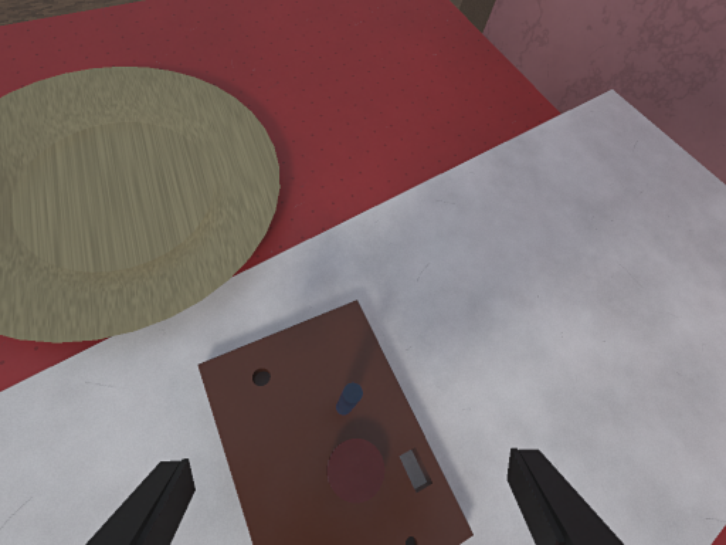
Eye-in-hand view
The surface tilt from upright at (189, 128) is 69 degrees.
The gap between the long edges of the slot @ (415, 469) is 1.0 cm.
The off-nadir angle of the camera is 27 degrees.
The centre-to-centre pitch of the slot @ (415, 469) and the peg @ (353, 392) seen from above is 4.8 cm.
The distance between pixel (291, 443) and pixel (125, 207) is 18.1 cm.
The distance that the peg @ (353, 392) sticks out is 4.9 cm.
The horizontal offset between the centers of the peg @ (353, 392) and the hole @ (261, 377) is 4.7 cm.
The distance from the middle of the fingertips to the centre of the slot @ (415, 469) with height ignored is 4.0 cm.
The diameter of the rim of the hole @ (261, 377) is 1.0 cm.
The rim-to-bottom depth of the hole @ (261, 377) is 0.9 cm.
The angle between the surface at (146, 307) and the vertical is 80 degrees.
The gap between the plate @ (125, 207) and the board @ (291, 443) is 3.0 cm.
